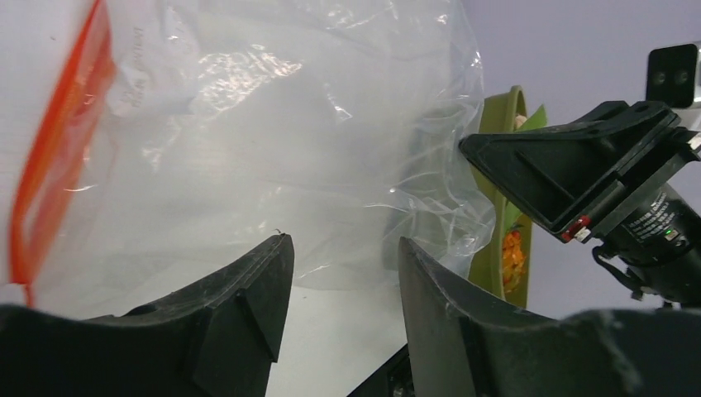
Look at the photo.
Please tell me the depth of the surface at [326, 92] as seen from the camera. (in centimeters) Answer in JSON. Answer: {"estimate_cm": 41.8}
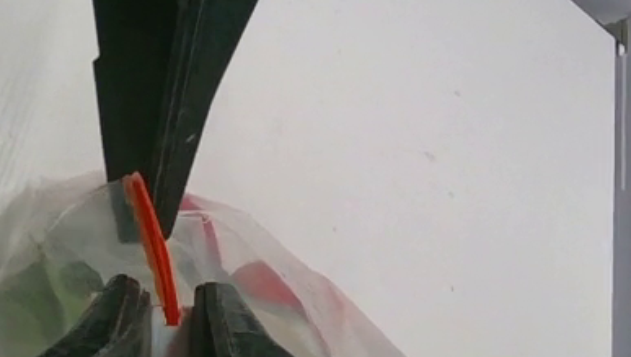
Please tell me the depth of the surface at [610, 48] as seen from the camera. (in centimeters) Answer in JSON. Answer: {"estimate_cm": 83.9}
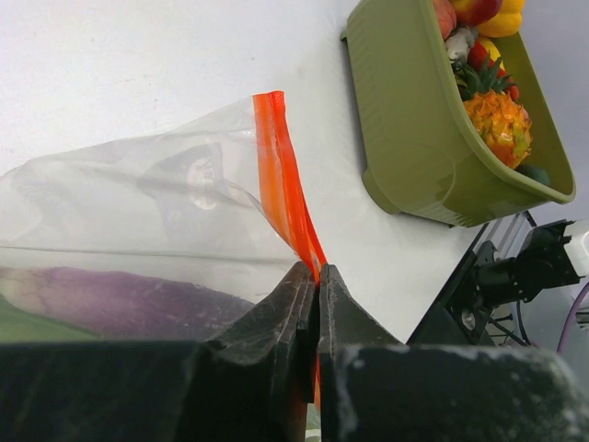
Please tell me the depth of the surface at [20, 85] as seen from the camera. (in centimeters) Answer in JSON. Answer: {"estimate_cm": 32.3}
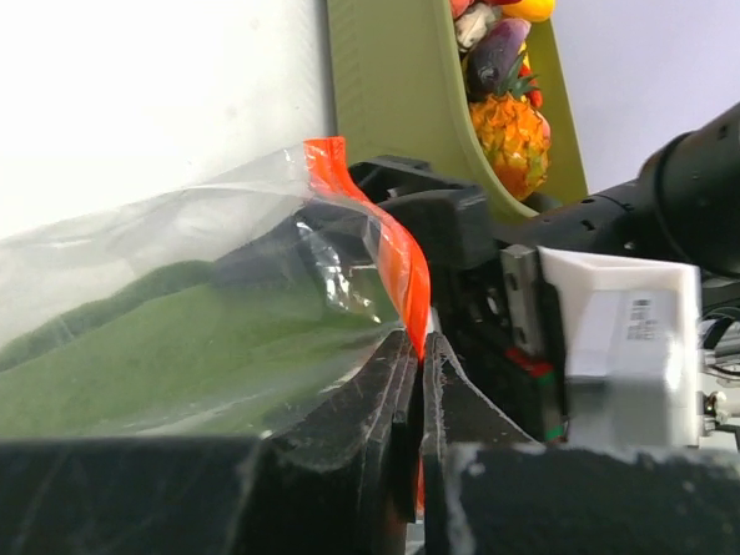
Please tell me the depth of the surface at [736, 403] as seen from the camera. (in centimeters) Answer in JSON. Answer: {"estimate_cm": 142.7}
